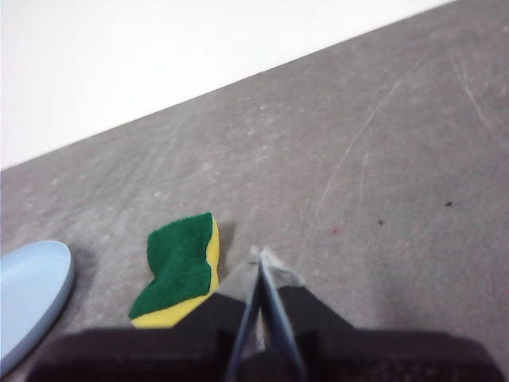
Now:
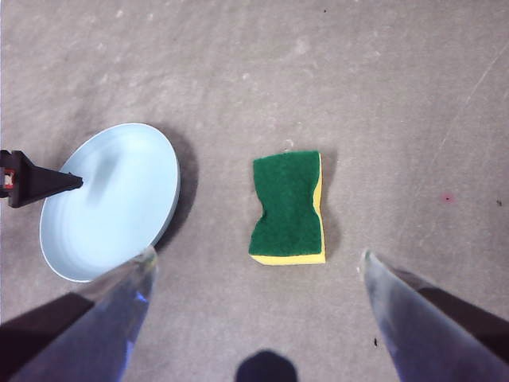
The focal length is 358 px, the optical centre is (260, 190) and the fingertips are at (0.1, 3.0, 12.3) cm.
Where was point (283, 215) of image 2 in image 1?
[171, 269]
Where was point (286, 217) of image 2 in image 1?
[174, 268]
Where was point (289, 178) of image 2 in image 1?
[181, 237]
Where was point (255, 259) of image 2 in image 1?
[138, 326]
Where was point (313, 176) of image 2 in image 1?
[205, 231]
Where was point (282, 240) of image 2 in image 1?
[167, 290]
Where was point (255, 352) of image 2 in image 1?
out of view
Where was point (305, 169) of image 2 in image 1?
[198, 227]
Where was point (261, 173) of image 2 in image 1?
[153, 242]
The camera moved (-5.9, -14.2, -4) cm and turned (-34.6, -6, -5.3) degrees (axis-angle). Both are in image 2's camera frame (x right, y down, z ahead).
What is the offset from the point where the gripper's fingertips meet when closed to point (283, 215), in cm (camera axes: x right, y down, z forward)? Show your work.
Match in image 1: (171, 269)
Lens distortion: small
With the camera's turn undone = (171, 269) rotated by (34.6, 6, 5.3) degrees = (210, 38)
Disparity in y = 38 - 215 = -177 px
Pixels from centre = 38 - 190 = -152 px
Depth = (focal length * move down - pixels from centre * move ahead) / disparity = (358 * (-14.2) - (-152) * (-4)) / (-177) = (-5083.6 - 608) / (-177) = -5691.6 / (-177) = 32.2 cm
Right of the camera = (x - centre x) * depth / focal length = (283 - 260) * 32.2 / 358 = 2.1 cm
Down from the camera = (y - centre y) * depth / focal length = (215 - 190) * 32.2 / 358 = 2.2 cm
From the fingertips = (right, down, depth) - fingertips = (2.1, 2.2, 32.2) - (0.1, 3.0, 12.3) = (2.0, -0.8, 19.9) cm
Between the fingers? no
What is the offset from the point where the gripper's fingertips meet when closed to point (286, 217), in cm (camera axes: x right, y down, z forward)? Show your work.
Match in image 1: (174, 268)
Lens distortion: small
With the camera's turn undone = (174, 268) rotated by (34.6, 6, 5.3) degrees = (213, 37)
Disparity in y = 37 - 217 = -180 px
Pixels from centre = 37 - 190 = -153 px
Depth = (focal length * move down - pixels from centre * move ahead) / disparity = (358 * (-14.2) - (-153) * (-4)) / (-180) = (-5083.6 - 612) / (-180) = -5695.6 / (-180) = 31.6 cm
Right of the camera = (x - centre x) * depth / focal length = (286 - 260) * 31.6 / 358 = 2.3 cm
Down from the camera = (y - centre y) * depth / focal length = (217 - 190) * 31.6 / 358 = 2.4 cm
From the fingertips = (right, down, depth) - fingertips = (2.3, 2.4, 31.6) - (0.1, 3.0, 12.3) = (2.2, -0.6, 19.3) cm
Between the fingers? no
